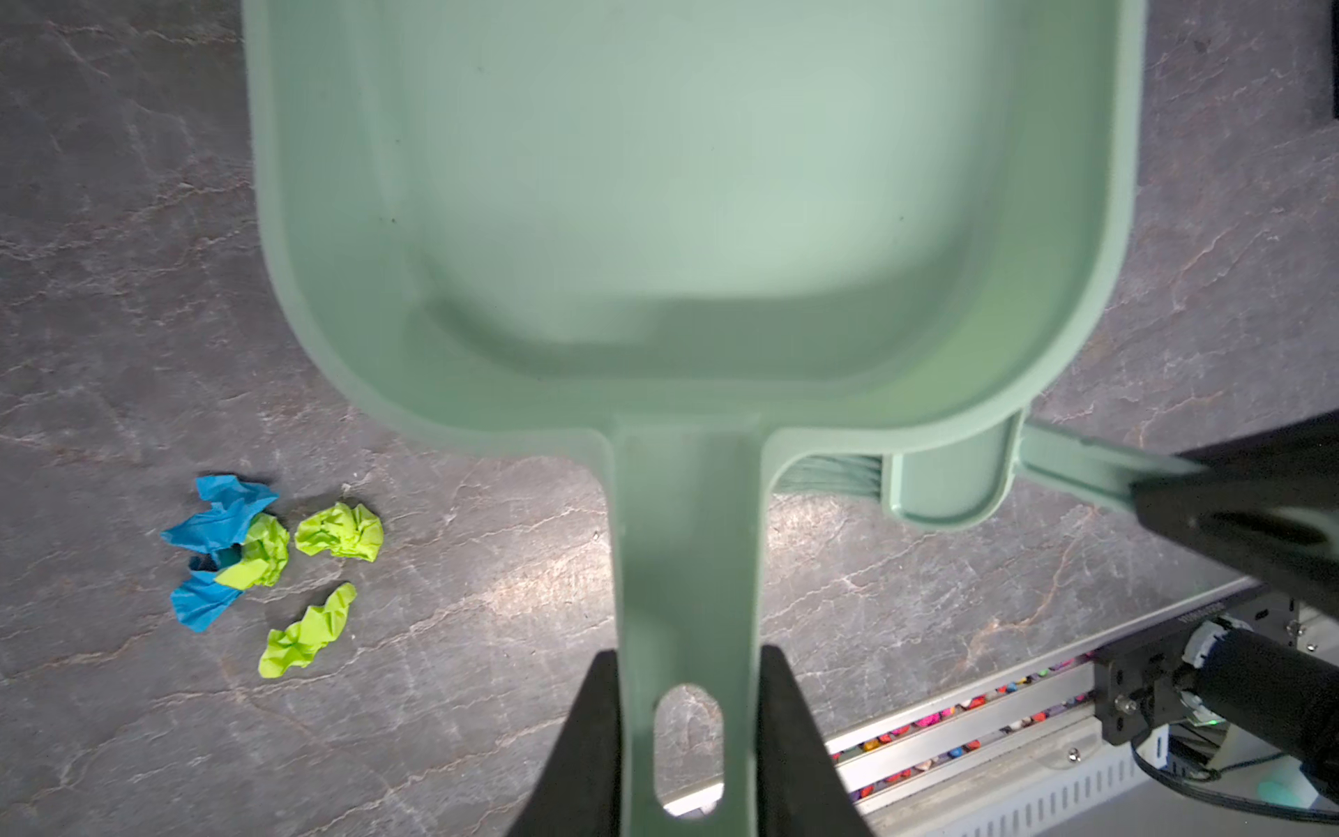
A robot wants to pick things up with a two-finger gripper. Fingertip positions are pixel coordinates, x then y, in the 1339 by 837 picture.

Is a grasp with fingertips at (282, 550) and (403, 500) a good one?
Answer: No

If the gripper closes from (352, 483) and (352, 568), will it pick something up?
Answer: Yes

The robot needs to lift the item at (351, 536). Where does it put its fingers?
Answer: [[334, 575], [363, 476]]

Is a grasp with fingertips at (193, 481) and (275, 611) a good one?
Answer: Yes

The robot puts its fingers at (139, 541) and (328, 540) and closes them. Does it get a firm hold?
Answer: No

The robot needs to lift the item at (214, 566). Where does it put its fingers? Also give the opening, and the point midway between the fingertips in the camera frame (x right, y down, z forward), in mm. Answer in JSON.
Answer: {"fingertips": [[197, 481], [291, 601]], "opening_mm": 59, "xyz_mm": [-181, 52, 197]}

